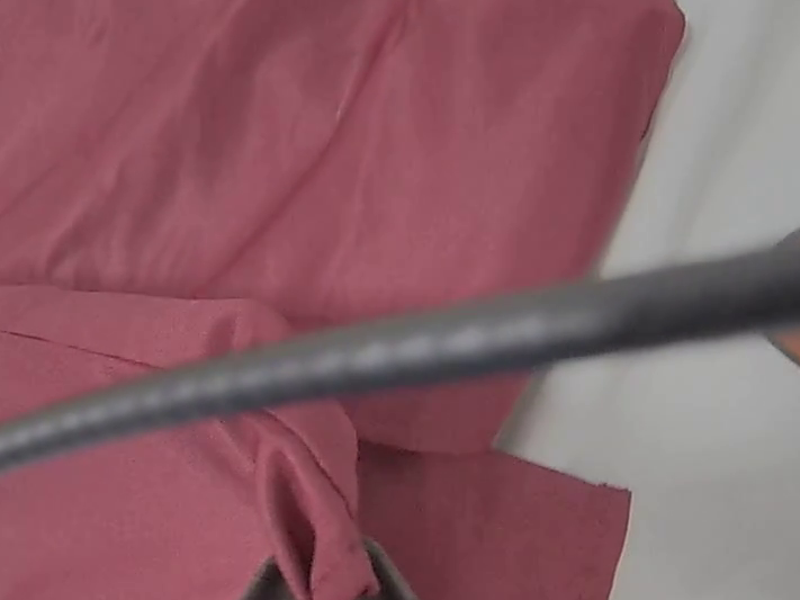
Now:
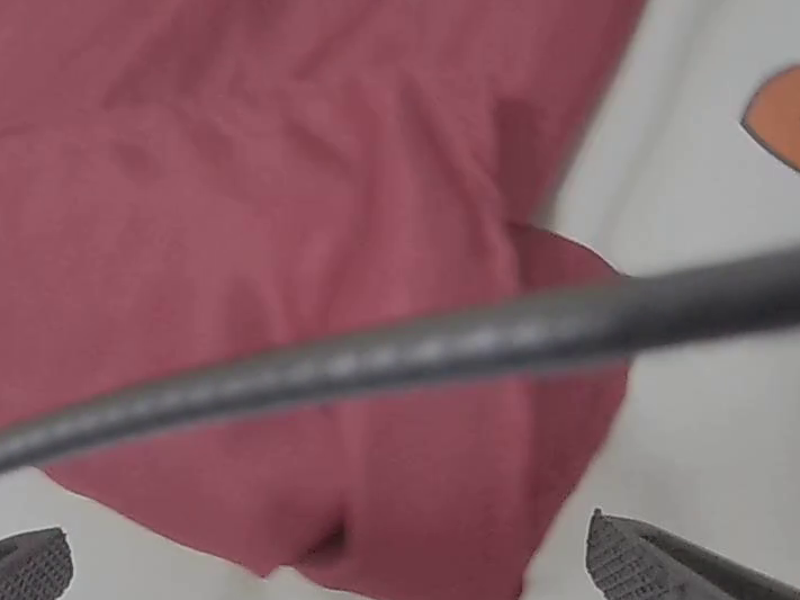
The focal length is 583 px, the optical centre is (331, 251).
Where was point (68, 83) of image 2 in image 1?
[19, 225]
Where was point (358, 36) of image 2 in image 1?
[309, 200]
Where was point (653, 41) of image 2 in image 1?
[642, 198]
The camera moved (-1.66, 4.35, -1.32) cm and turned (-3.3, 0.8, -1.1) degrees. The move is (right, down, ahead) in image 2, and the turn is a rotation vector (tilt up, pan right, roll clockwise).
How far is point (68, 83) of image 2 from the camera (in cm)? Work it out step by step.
Match in image 1: (19, 225)
Lens distortion: too large to triangulate
Depth by eye ≈ 22.0 cm
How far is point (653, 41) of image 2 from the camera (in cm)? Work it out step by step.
Match in image 1: (642, 198)
Lens distortion: too large to triangulate
Depth by eye ≈ 16.0 cm
